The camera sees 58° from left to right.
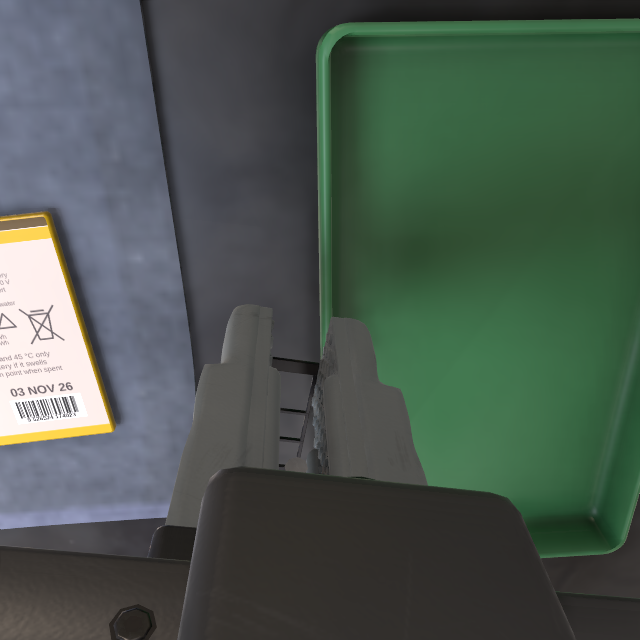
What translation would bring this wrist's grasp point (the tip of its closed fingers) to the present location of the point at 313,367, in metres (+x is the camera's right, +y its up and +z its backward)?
(0.005, -0.004, -0.002)

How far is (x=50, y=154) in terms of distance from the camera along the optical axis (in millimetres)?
178

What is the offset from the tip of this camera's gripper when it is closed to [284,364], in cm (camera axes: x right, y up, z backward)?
(-0.3, -0.3, -0.1)

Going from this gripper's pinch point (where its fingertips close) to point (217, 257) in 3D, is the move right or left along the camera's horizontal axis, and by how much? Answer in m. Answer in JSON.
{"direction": "left", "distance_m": 0.028}

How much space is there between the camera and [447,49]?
0.171 metres

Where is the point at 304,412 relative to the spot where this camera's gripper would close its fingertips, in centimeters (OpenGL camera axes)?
(0.3, -1.7, -0.8)

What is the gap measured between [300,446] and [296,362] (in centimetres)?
2.9

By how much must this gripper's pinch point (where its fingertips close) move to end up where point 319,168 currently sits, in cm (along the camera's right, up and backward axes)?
(0.7, 5.5, -1.5)

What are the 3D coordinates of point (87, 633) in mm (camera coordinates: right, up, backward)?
(-24, -33, -60)

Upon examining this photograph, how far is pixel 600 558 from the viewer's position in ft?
0.898

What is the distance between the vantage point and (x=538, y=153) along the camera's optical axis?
0.611 feet

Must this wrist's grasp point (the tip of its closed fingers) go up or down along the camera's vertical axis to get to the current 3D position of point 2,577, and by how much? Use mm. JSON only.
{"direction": "down", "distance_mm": 19}

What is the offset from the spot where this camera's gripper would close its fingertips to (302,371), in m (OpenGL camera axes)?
(0.002, -0.005, -0.002)

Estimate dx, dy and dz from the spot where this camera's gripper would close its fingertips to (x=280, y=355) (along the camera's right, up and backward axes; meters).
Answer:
(-0.008, -0.004, -0.058)

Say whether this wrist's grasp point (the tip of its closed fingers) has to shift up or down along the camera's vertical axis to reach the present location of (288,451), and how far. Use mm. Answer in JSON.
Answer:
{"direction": "down", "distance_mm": 44}

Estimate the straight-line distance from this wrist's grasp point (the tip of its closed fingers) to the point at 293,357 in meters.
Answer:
0.059

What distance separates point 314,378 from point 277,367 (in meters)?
0.011

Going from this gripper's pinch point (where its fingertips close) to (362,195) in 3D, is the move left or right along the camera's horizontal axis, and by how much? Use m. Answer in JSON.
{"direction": "right", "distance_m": 0.021}

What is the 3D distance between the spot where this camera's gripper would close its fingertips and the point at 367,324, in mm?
57
